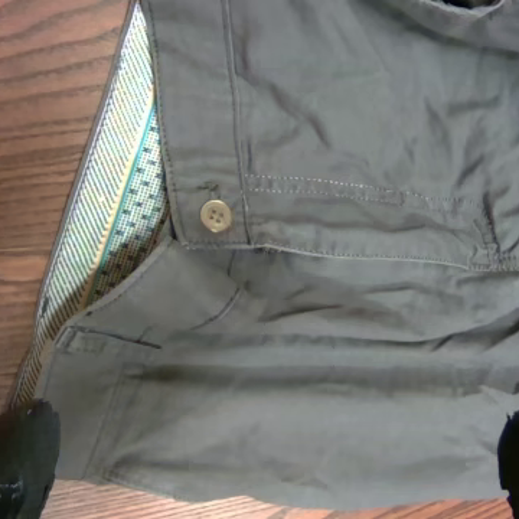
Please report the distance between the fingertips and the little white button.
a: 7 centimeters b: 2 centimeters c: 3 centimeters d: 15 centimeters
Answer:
d: 15 centimeters
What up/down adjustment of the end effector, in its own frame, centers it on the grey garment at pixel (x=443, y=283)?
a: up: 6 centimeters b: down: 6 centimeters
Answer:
b: down: 6 centimeters
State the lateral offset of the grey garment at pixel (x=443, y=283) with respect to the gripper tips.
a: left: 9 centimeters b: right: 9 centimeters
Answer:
b: right: 9 centimeters
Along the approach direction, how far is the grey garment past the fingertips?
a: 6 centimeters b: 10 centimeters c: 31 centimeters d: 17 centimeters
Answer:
d: 17 centimeters
